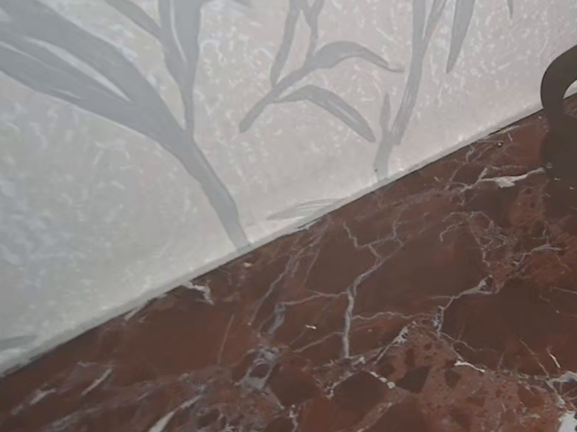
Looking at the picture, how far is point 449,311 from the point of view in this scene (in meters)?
0.445

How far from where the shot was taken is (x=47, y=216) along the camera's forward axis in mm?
614

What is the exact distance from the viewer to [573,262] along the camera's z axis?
42.2 cm

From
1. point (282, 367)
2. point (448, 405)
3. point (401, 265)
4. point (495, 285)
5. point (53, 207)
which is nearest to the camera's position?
point (448, 405)

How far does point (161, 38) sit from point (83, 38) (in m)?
0.067

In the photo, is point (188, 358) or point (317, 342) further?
point (188, 358)

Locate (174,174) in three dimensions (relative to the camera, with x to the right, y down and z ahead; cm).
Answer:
(-12.1, -4.6, 61.8)

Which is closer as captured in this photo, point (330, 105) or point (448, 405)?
point (448, 405)

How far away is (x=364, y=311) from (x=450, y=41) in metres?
0.356

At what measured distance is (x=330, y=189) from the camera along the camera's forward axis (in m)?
0.668

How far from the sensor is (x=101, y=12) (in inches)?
20.62

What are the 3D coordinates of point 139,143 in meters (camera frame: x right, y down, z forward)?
(-0.151, -0.076, 0.593)

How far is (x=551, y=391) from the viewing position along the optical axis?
1.141 ft

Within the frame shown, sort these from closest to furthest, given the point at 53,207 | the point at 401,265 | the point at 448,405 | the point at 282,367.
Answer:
the point at 448,405, the point at 282,367, the point at 401,265, the point at 53,207

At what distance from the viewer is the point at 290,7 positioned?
54.9 cm

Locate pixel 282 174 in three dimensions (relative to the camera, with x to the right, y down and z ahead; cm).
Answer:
(-0.1, -5.0, 64.4)

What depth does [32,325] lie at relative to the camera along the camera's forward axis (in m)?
0.674

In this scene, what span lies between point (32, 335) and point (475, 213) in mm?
535

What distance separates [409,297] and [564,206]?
7.94 inches

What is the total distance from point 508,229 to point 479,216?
0.137 feet

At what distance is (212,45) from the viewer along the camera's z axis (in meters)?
0.555

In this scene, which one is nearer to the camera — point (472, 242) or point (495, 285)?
point (495, 285)

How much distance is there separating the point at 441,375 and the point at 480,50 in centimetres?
42.5
